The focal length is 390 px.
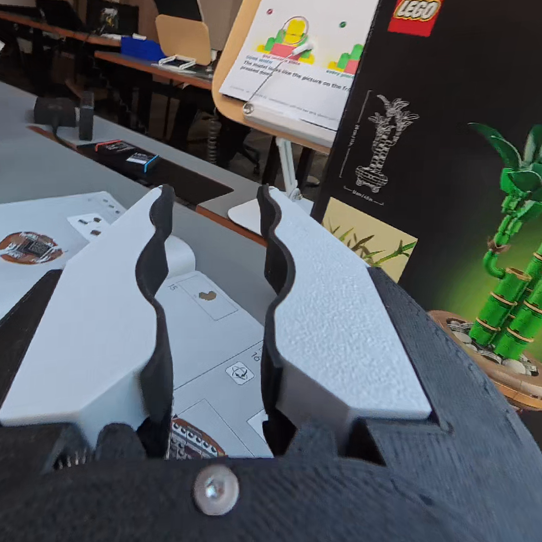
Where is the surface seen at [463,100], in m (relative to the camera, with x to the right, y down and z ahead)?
(0.100, -0.093, 0.209)

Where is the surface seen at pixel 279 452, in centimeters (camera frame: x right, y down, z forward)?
(0.2, 9.9, 23.6)

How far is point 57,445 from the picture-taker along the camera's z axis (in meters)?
0.059

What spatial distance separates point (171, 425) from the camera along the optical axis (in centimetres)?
23.1

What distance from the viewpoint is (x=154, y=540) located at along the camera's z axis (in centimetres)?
4.9

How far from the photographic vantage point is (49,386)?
0.216ft

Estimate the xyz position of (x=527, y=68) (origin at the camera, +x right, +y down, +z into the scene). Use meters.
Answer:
(0.121, -0.099, 0.190)

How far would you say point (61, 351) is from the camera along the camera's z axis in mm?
71

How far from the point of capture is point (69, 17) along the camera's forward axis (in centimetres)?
204.1

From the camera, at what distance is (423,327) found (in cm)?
8.5

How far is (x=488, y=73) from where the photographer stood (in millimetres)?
199

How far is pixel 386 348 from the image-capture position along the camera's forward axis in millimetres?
80
